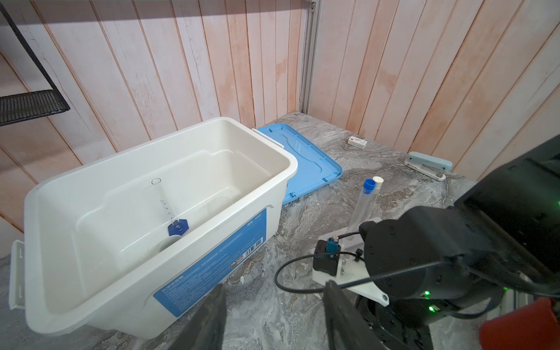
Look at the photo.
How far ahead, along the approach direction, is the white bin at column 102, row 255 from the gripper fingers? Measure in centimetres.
18.3 centimeters

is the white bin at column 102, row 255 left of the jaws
yes

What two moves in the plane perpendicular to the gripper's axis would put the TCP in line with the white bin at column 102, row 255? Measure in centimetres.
28.5 centimeters left, 16.4 centimeters down

